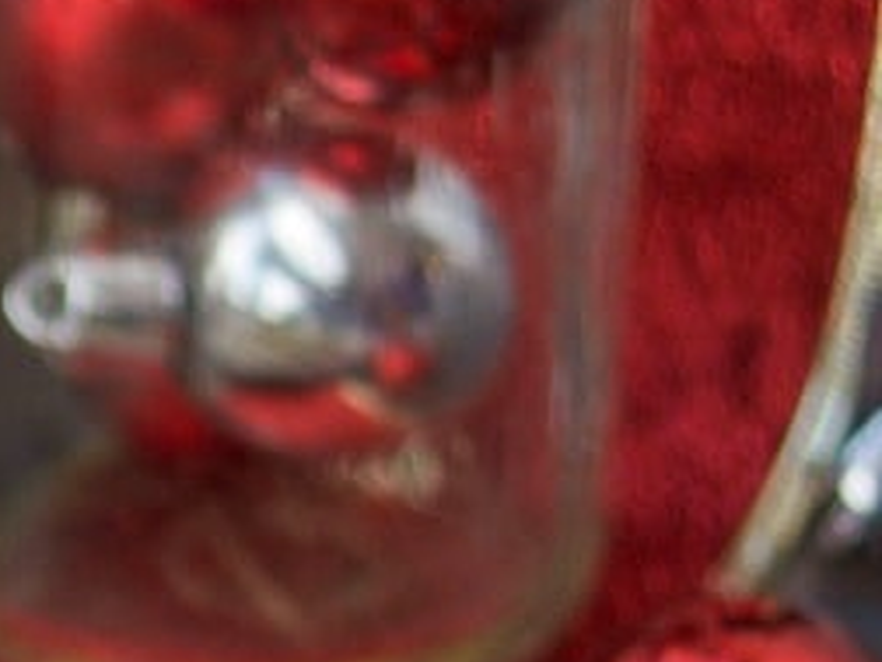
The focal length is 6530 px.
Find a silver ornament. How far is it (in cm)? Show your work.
Location: (295, 306)
Edge pixels: (8, 320), (516, 292)
Apparent span = sqrt((516 - 8)^2 + (320 - 292)^2) = 509 px
Actual span ≈ 4.3 cm
Depth = focal length * actual span / apparent span = 6530 * 4.3 / 509 = 55.2 cm
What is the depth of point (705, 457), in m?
0.611
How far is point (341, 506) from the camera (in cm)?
58.9
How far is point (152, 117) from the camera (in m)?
0.559
